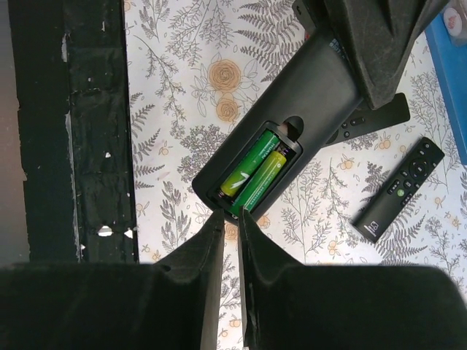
[request] Advance the TCP 5.2in along its approach direction: would it remain short of the small black remote at pixel (425, 156)? Yes or no?
[reply] Yes
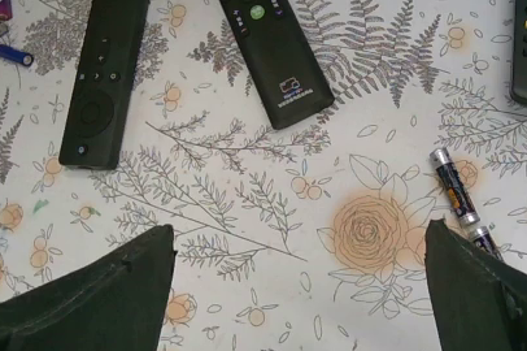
[request] Advance the TCP 2in along its approach direction: would it remain short of the small remote at pixel (91, 143)? Yes or no?
[reply] Yes
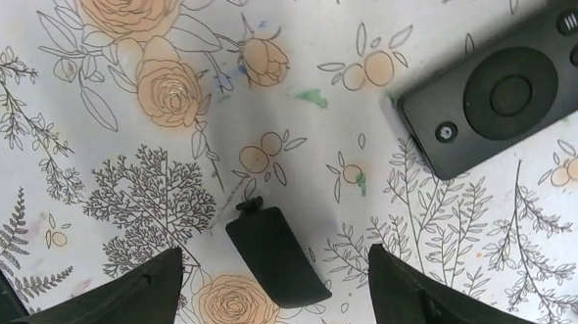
[request] Advance the TCP 2.9in along its approach direction: would it remain short of the small black remote at pixel (514, 87)? Yes or no?
[reply] No
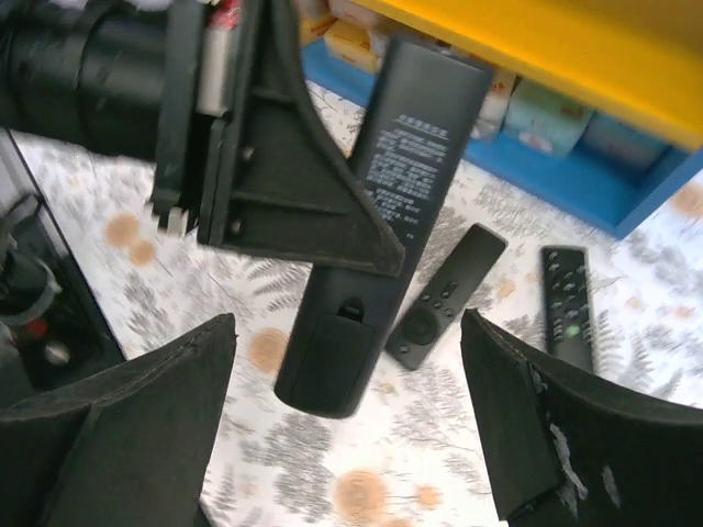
[request] Advance the TCP 10in along its approach direction: would it remain short of the black remote control at pixel (445, 296)? Yes or no?
[reply] No
